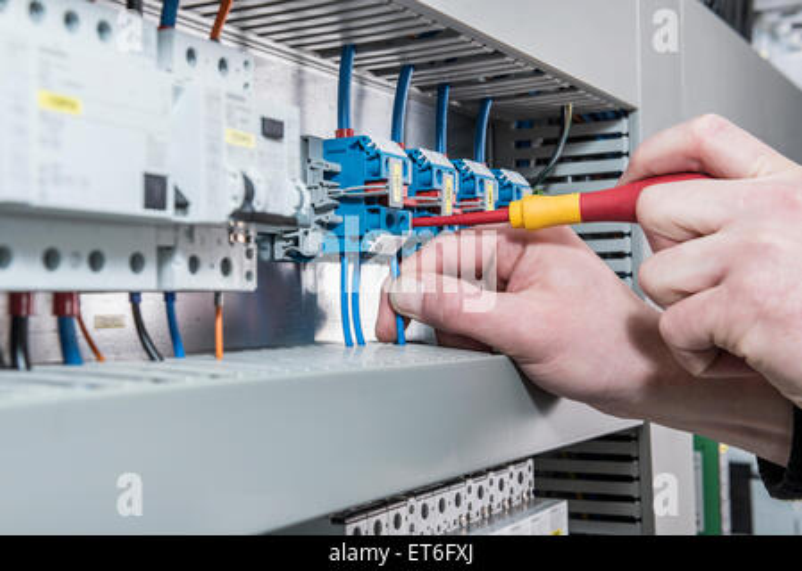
[request] Measure the straight-line distance from the terminal block at pixel x=309, y=211 to the screwdriver at pixel x=563, y=209.
[reply] They're about 126 millimeters apart.
[request] real length of the terminal block at pixel x=309, y=211?
[reply] Roughly 63 millimeters.
[request] Need depth of the blue electrical wire at pixel x=345, y=298 from the camera.
[reply] I'd say 681 millimeters.
[request] Edge to edge, how wide is the blue electrical wire at pixel x=345, y=298?
[reply] Close to 4 millimeters.
